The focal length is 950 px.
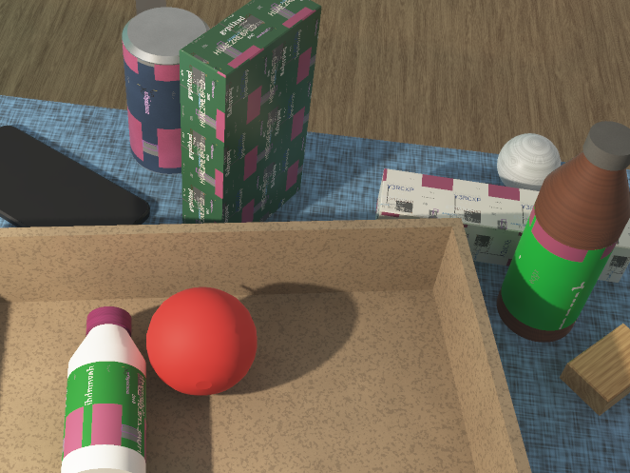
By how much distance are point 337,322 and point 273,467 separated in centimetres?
12.5

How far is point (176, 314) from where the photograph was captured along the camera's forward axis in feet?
1.952

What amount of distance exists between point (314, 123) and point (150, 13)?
143.0 cm

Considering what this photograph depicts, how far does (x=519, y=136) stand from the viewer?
0.771 metres

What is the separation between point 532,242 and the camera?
640 mm

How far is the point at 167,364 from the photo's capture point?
594 millimetres

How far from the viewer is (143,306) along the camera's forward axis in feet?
2.228

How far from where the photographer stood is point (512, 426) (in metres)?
0.562

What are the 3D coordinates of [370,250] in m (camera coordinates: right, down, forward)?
(0.039, 0.010, 0.670)

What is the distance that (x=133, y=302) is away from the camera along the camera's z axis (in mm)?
681

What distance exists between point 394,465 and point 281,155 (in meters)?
0.240

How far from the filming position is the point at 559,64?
234.6cm

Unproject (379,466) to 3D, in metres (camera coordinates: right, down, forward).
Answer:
(0.042, 0.149, 0.616)

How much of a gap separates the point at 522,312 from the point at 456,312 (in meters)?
0.057

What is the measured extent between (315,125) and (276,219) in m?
1.397

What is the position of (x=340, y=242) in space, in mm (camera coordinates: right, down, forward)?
(18, 4, 660)

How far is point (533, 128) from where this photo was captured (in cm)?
218.5

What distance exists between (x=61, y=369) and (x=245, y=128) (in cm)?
20.6
